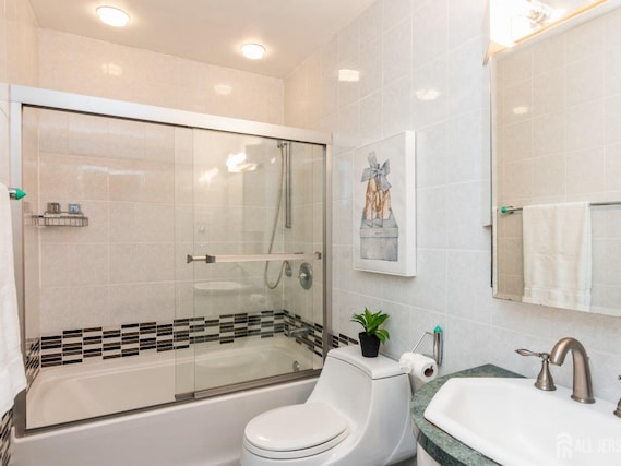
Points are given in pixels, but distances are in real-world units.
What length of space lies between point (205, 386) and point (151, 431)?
0.98 ft

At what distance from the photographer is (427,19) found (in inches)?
64.0

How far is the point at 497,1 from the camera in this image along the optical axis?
127 cm

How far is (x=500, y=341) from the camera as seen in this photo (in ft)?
4.29

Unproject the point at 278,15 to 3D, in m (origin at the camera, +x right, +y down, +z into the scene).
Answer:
(-0.18, -1.25, 2.14)

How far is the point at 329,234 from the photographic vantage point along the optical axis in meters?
2.36

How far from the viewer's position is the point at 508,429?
1.06 metres

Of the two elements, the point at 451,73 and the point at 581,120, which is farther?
the point at 451,73

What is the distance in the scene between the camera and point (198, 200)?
1951mm

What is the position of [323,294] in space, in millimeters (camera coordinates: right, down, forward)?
(85, 387, 2340)

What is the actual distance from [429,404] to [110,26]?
104 inches

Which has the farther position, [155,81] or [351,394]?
[155,81]

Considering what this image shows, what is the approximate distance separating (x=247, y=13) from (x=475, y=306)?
1960mm

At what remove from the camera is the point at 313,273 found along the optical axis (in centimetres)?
231

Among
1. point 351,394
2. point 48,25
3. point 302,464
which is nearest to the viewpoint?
point 302,464

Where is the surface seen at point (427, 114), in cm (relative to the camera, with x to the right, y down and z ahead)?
(52, -53, 162)

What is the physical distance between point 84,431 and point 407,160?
187 cm

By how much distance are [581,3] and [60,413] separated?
2889 millimetres

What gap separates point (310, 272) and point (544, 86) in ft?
5.03

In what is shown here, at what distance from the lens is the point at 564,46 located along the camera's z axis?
1.10 metres

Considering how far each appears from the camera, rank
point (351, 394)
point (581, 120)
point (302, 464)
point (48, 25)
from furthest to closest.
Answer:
point (48, 25)
point (351, 394)
point (302, 464)
point (581, 120)

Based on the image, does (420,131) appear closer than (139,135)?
Yes

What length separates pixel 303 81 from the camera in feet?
8.89
